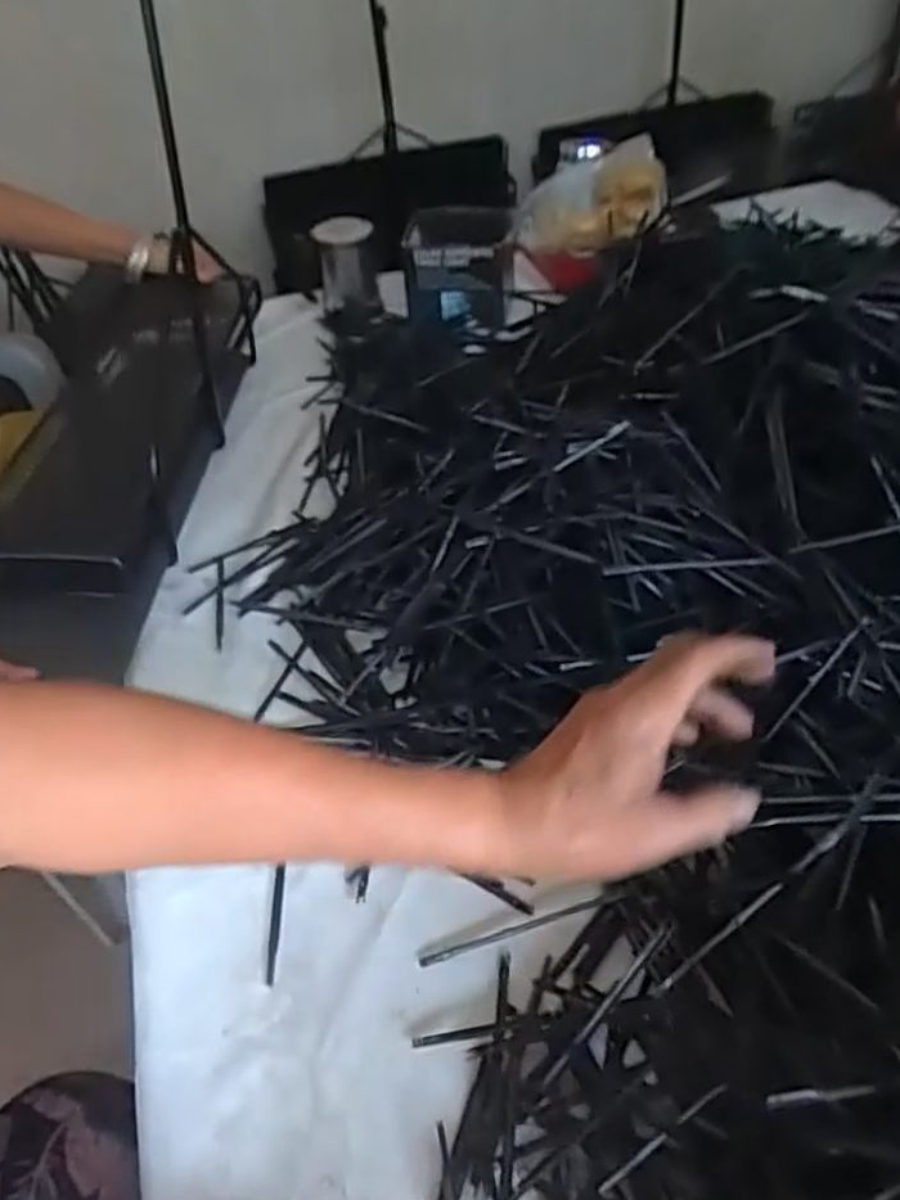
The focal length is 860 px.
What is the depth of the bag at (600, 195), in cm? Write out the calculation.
Opposite edges: (514, 239), (665, 173)
Real size ≈ 21.8 cm
Size in the image = √((665 - 514)² + (239 - 173)²) = 165 px
Depth = focal length · real size / size in the image = 860 · 21.8 / 165 = 113.6 cm
